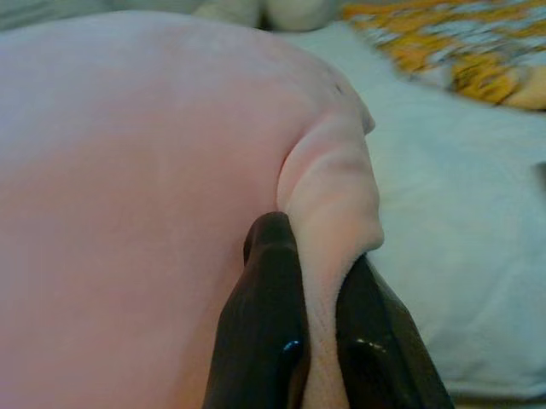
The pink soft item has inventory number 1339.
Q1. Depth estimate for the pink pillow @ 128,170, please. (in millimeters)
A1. 107 mm

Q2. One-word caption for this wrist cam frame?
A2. Gripping

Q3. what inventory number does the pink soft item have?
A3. Its inventory number is 1339.

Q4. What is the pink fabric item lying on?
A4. It's lying on a white, sheet-like surface.

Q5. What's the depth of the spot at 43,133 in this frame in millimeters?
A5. 114 mm

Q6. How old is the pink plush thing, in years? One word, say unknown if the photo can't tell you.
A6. Unknown

